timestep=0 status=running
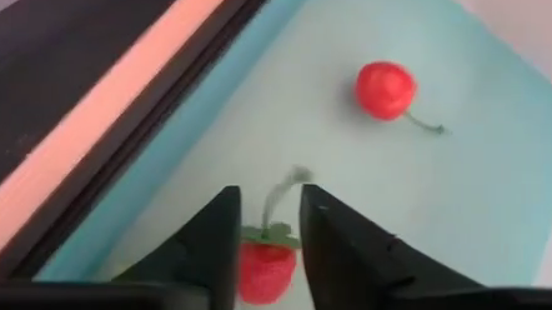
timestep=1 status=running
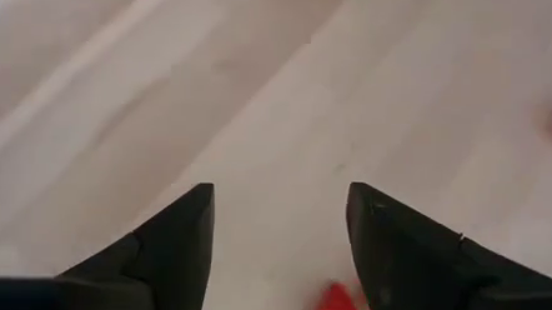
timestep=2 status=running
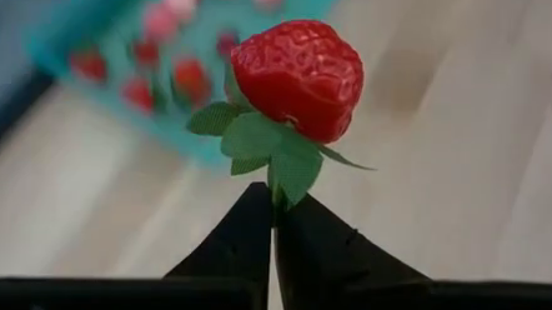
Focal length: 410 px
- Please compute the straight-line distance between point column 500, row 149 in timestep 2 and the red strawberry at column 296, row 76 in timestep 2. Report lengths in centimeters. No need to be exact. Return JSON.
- {"value_cm": 30}
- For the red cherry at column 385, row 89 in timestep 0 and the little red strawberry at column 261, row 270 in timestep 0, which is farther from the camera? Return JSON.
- {"value": "red cherry"}
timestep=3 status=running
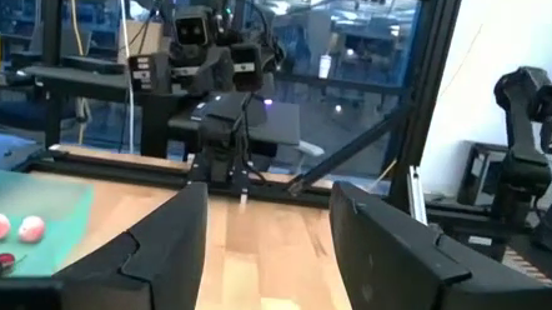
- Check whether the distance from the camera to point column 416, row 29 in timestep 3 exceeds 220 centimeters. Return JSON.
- {"value": true}
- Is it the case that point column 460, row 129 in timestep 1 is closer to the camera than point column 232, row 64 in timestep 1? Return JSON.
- {"value": false}
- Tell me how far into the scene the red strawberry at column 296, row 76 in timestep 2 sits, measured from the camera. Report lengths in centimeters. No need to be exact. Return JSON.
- {"value_cm": 10}
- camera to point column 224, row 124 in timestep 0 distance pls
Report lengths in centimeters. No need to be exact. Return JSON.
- {"value_cm": 16}
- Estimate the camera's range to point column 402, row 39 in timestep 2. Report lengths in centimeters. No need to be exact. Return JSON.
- {"value_cm": 37}
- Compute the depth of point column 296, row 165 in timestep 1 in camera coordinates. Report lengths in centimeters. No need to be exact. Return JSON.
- {"value_cm": 26}
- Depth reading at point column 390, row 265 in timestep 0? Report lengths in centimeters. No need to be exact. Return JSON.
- {"value_cm": 7}
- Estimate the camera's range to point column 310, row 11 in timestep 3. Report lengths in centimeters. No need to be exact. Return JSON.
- {"value_cm": 341}
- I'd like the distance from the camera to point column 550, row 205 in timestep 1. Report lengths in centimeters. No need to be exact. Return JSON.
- {"value_cm": 33}
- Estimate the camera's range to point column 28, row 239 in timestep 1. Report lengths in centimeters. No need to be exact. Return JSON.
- {"value_cm": 21}
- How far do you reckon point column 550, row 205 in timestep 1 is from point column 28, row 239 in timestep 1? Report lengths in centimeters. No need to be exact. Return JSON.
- {"value_cm": 36}
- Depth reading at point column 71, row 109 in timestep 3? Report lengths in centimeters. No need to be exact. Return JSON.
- {"value_cm": 256}
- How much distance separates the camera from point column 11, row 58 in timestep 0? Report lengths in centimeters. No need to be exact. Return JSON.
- {"value_cm": 43}
